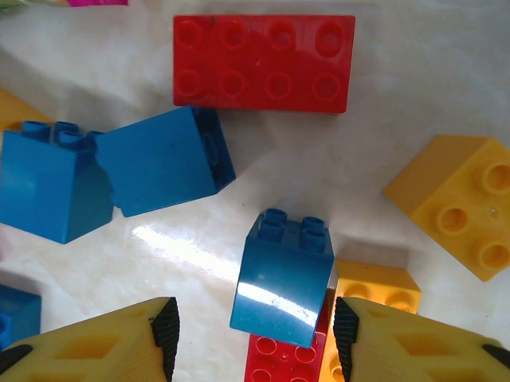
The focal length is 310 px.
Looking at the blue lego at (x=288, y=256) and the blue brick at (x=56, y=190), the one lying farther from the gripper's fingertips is the blue brick.
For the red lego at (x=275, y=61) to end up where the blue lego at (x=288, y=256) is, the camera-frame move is 0.00 m to the right, 0.07 m down and 0.00 m forward.
